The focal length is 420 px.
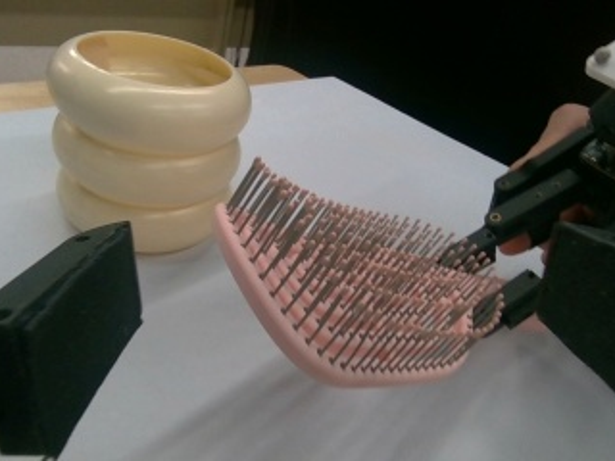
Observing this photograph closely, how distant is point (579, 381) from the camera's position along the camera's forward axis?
0.848ft

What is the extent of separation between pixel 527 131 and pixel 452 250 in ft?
3.350

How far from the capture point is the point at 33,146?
0.291 meters

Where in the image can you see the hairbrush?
(348, 296)

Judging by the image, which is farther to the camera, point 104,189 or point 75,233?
point 75,233

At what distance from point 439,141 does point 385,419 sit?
39.6 cm

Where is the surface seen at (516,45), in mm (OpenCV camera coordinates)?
(505, -451, 1022)

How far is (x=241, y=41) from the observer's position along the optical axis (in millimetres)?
1830

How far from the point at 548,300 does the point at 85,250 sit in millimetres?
98

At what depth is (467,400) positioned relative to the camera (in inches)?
8.90

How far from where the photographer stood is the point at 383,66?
4.093ft

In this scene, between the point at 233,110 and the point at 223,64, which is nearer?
the point at 233,110

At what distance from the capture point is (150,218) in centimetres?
22.3

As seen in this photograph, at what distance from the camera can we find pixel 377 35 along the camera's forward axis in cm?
122.6

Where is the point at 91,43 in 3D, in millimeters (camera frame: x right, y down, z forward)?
(-115, -100, 216)

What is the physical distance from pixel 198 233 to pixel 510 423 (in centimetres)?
20.0

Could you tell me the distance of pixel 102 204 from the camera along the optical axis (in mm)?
217

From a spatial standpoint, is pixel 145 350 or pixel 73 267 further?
pixel 145 350
